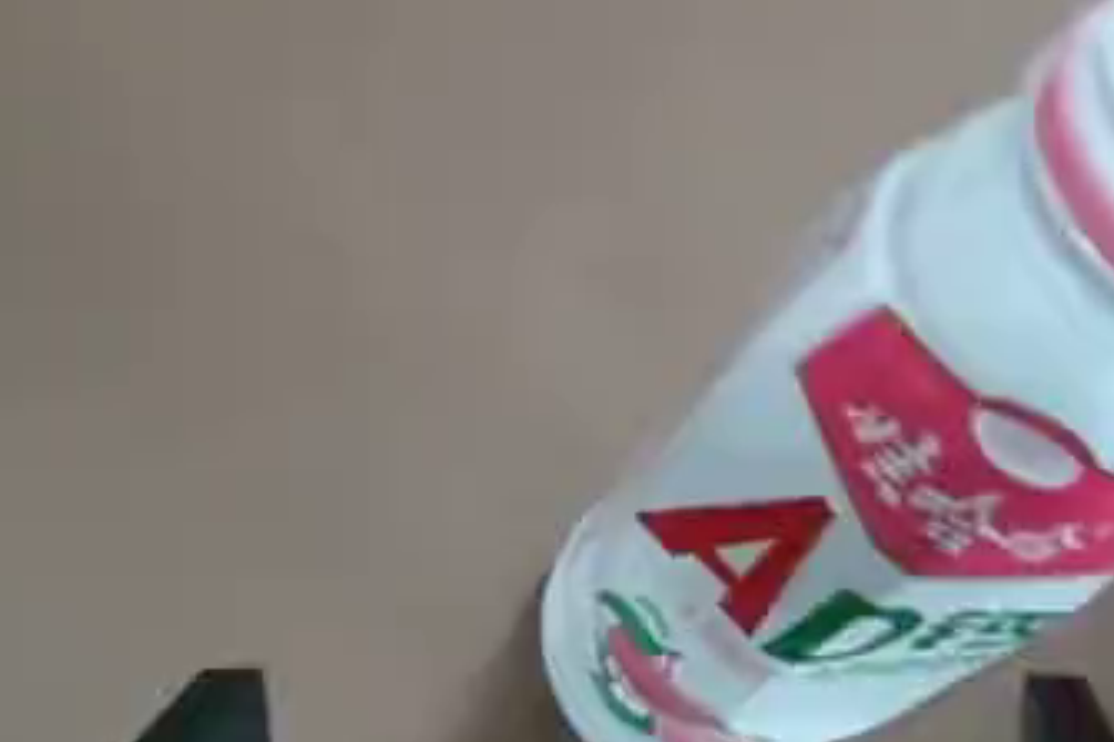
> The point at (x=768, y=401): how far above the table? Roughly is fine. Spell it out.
Twelve centimetres.
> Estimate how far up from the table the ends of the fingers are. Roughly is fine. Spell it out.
Eleven centimetres.
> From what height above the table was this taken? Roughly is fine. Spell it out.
Twenty-seven centimetres.
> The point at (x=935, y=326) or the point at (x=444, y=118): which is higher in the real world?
The point at (x=935, y=326).
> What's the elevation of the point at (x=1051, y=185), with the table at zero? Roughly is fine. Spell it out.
Seventeen centimetres.
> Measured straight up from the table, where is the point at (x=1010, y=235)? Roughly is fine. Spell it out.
Seventeen centimetres.
